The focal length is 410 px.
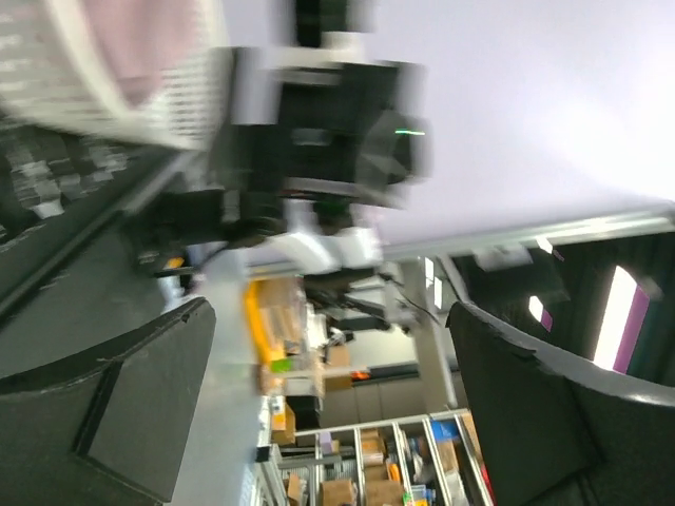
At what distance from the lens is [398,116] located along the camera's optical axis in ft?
0.887

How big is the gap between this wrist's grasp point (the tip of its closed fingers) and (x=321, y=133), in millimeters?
179

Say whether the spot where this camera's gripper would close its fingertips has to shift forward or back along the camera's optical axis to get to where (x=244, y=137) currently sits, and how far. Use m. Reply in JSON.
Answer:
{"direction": "forward", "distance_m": 0.131}

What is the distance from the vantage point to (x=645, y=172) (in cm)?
83.3

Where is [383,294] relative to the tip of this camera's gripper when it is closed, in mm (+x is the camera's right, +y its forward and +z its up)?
(111, 867, -74)

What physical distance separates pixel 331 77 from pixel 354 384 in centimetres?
425.1

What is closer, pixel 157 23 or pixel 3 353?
pixel 3 353

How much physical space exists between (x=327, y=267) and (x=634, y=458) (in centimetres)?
55.5

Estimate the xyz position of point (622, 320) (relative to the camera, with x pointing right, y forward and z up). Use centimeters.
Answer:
(194.7, 279.1, -44.1)

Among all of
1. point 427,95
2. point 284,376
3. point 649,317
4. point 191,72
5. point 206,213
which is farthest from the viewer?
point 649,317

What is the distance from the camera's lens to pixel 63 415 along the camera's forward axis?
67 mm

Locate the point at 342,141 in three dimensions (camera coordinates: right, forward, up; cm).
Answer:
(0.2, 29.2, 8.2)

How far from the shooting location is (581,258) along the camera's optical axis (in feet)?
10.501

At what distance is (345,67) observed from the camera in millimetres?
292

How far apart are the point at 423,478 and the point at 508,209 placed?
12.932 ft

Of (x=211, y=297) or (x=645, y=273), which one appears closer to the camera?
(x=211, y=297)

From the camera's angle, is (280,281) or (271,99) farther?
(280,281)

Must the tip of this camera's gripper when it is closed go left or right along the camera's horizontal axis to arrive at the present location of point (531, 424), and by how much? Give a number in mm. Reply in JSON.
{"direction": "right", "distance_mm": 44}

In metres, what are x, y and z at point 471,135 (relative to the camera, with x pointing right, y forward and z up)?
(0.252, 0.777, 0.230)

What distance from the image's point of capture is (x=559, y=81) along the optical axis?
737 millimetres

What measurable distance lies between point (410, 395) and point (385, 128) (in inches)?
171.49

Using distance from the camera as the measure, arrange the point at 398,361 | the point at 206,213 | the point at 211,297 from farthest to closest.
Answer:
the point at 398,361
the point at 211,297
the point at 206,213

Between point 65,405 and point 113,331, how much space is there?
1.049 ft

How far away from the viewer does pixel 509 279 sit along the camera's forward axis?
965mm

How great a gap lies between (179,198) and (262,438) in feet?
1.698

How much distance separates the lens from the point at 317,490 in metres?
3.883

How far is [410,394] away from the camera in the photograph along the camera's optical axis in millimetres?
4267
